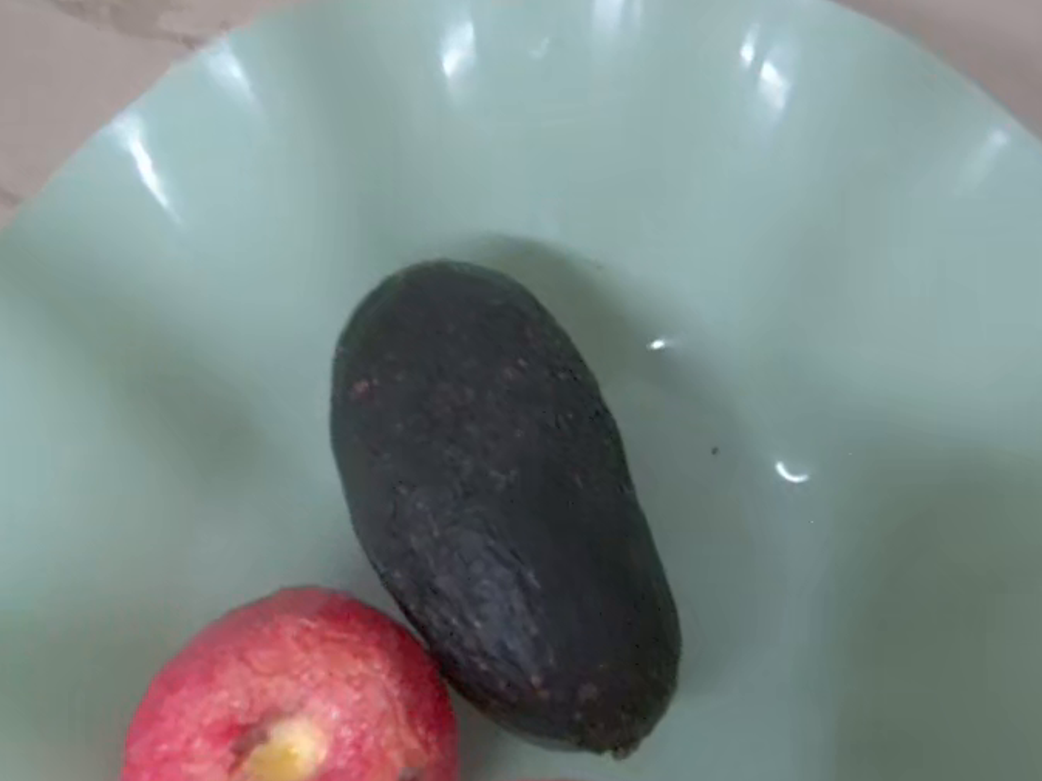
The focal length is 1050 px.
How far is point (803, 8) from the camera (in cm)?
19.2
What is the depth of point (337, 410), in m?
0.19
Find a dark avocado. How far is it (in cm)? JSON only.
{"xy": [484, 467], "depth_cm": 17.8}
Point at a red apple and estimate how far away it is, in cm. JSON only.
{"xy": [299, 726], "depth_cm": 16.5}
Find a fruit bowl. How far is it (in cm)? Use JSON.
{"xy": [968, 738], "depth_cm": 17.5}
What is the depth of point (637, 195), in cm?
21.7
